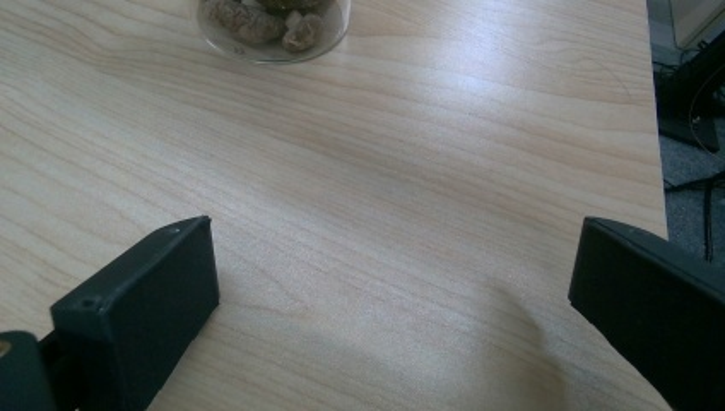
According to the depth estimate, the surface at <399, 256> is 10.9 cm from the camera.
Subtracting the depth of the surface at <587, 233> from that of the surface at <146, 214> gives 2.5 cm.
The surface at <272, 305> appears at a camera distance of 9.7 cm.
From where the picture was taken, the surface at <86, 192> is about 10.6 cm away.
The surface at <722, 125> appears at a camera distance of 121.3 cm.
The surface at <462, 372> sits 9.5 cm from the camera.
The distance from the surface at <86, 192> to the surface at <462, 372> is 11.5 cm.
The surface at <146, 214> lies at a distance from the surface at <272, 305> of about 4.5 cm.
